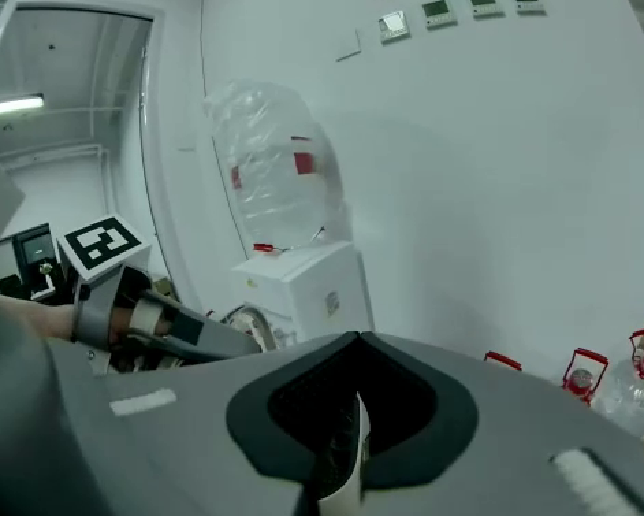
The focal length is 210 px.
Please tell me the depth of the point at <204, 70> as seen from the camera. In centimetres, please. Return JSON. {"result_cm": 80.6}
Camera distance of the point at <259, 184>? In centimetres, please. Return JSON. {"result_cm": 47.0}
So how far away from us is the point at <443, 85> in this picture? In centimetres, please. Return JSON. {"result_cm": 33.8}
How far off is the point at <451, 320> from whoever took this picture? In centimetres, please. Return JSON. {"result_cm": 54.7}
